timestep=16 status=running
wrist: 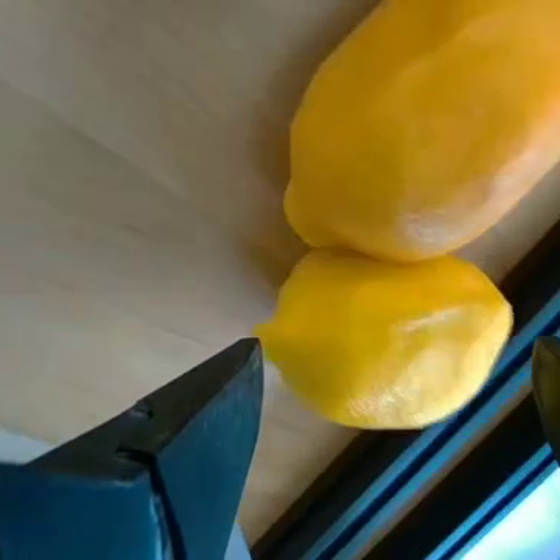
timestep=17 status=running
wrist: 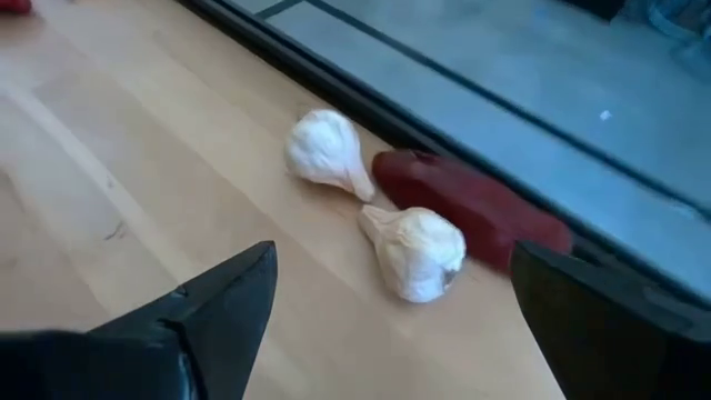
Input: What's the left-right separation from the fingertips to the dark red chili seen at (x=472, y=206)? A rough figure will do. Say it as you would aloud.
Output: Right two inches
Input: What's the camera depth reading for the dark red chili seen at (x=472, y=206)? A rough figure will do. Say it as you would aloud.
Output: Eight inches
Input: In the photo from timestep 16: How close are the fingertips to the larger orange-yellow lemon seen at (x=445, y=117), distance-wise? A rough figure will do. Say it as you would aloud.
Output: Two inches
